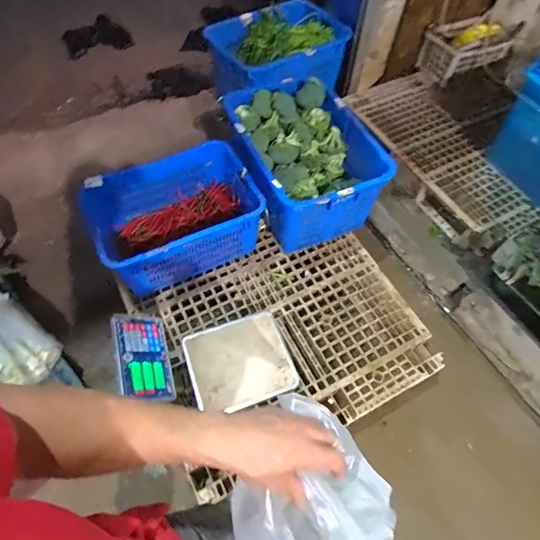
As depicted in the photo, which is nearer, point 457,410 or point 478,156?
point 457,410

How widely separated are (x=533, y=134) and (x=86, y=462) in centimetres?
202.2

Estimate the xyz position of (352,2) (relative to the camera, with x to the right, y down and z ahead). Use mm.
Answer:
(402, -1313, 1870)

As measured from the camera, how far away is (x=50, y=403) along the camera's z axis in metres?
0.38

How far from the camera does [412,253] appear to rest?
1.75 meters

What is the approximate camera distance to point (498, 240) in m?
1.66

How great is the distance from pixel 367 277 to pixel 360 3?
4.522 ft

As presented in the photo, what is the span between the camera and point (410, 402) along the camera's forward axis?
1442 mm

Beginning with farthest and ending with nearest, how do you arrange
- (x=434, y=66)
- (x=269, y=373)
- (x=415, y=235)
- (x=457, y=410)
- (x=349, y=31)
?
(x=434, y=66)
(x=349, y=31)
(x=415, y=235)
(x=457, y=410)
(x=269, y=373)

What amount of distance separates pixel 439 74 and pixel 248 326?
1.84 meters

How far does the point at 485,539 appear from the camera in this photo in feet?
4.17

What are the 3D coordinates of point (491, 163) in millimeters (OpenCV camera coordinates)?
(1082, -523, 1868)

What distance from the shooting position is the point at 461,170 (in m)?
1.84

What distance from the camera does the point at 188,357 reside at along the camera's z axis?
130.3cm

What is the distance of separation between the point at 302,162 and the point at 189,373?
0.96m

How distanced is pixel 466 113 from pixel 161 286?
5.920 feet

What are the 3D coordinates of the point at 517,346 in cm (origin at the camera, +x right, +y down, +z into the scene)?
(99.0, 30.6, 152.4)

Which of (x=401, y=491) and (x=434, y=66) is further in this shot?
(x=434, y=66)

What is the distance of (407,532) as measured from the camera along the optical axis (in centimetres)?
132.5

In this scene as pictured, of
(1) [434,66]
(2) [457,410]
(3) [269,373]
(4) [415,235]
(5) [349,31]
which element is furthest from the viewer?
(1) [434,66]

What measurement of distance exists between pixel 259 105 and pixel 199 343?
0.99 m

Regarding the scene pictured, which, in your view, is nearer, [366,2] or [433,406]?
[433,406]

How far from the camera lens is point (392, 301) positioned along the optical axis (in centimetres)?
147.0
